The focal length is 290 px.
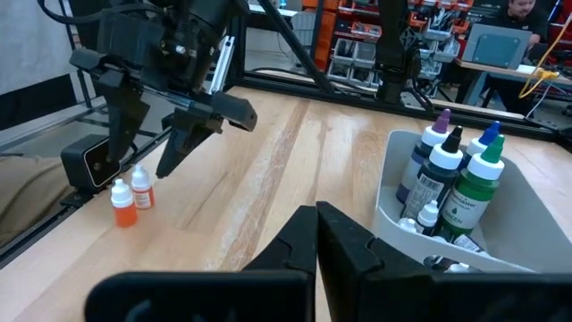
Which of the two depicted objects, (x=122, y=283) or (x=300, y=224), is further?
(x=300, y=224)

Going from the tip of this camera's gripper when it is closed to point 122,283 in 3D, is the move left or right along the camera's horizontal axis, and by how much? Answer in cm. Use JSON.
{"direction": "left", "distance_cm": 3.1}

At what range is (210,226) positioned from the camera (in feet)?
0.96

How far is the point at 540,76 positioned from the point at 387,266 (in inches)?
96.40

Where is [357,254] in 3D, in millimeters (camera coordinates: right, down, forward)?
(16, 21, 66)

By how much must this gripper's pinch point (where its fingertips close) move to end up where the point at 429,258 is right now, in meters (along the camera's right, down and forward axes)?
(0.089, 0.049, 0.093)

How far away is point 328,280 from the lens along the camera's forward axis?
0.282ft

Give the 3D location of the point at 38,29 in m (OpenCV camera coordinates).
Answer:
(-1.712, -0.916, 1.986)

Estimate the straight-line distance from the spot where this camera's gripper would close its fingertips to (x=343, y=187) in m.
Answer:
0.28

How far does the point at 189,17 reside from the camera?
260 millimetres

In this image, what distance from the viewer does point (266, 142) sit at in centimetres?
45.9

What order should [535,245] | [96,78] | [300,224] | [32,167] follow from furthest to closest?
[32,167] > [96,78] > [535,245] > [300,224]

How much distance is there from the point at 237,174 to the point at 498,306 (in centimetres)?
35.0

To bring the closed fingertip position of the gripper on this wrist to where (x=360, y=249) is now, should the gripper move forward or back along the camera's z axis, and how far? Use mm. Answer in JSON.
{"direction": "back", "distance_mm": 41}

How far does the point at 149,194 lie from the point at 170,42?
0.495 ft

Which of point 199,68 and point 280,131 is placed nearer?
point 199,68

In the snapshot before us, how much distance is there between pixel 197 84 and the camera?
0.27 meters

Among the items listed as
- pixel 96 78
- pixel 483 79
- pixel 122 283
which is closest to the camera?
pixel 122 283

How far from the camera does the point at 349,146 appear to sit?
0.49m

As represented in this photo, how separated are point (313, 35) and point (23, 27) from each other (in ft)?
6.55

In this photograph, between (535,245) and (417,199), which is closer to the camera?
(535,245)

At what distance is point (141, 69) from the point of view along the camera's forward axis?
257 mm

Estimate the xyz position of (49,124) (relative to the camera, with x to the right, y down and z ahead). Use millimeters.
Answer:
(-1651, -260, 1997)

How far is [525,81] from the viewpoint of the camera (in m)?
1.99

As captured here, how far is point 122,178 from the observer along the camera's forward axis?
340 millimetres

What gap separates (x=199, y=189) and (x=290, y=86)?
0.41 meters

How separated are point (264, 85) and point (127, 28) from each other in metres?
0.45
